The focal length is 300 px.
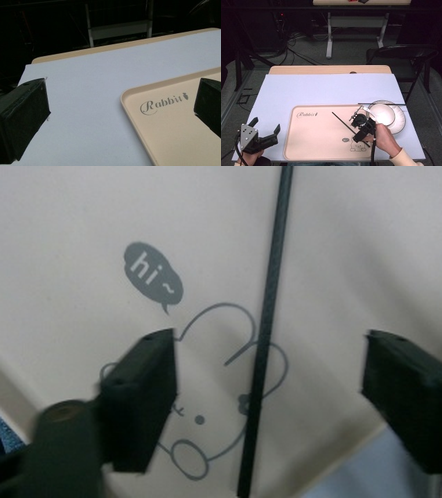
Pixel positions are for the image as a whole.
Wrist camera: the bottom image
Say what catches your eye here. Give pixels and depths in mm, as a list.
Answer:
- black chopstick (266, 332): 133 mm
- printed rabbit (220, 395): 138 mm

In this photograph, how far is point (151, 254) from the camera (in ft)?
0.442

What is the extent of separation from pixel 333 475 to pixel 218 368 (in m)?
0.074

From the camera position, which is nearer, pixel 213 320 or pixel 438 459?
pixel 438 459

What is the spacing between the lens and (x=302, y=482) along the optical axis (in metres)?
0.137

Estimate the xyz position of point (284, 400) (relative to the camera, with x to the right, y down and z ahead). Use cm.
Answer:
(2.9, 3.1, 13.5)

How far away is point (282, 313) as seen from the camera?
132mm

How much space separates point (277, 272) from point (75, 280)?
0.090 meters

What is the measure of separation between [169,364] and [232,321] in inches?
2.00

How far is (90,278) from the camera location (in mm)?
138

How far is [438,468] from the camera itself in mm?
67

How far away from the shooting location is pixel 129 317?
5.44 inches

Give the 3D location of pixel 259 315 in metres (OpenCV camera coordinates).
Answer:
(0.017, -0.008, 0.133)

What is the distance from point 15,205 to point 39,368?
73 millimetres

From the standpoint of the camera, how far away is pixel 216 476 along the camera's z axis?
0.141 metres

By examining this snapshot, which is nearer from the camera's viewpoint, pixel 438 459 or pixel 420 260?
pixel 438 459

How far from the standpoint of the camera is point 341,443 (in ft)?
0.442
